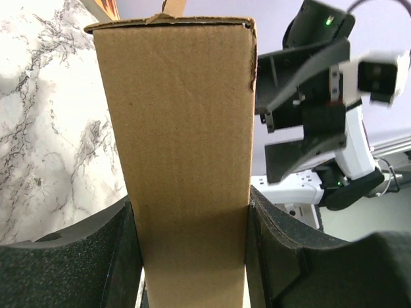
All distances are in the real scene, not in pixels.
Query: Distance, the spot at (x=315, y=131) to the spot at (x=26, y=17)?
Result: 372 mm
Query: Answer this for the image: the spot at (x=315, y=131) closer to the camera than the box at pixel (x=182, y=140)? Write 1 for yes and 0 for no.
Result: 0
Query: Straight-line distance, the box at pixel (x=182, y=140) to the spot at (x=259, y=8)?
Result: 651 mm
Query: From this vantage point, how far off is the spot at (x=347, y=177)?
Result: 509 mm
